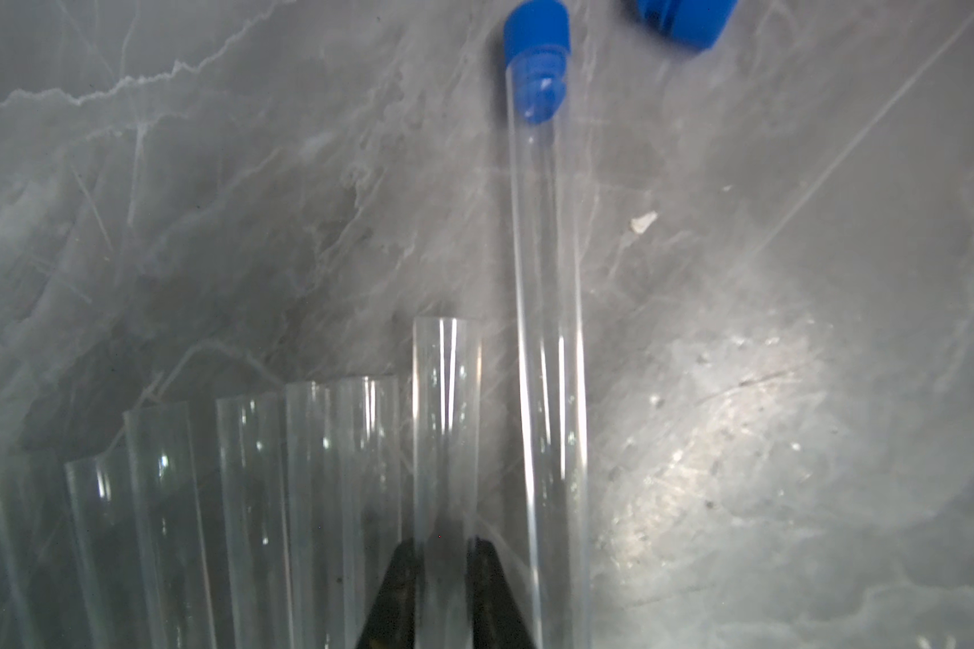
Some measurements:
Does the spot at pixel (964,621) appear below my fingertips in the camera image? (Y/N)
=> Y
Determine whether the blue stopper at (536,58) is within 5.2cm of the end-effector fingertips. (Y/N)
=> N
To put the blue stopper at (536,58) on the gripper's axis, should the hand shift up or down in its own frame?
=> up
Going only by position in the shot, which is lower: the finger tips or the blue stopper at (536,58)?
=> the finger tips
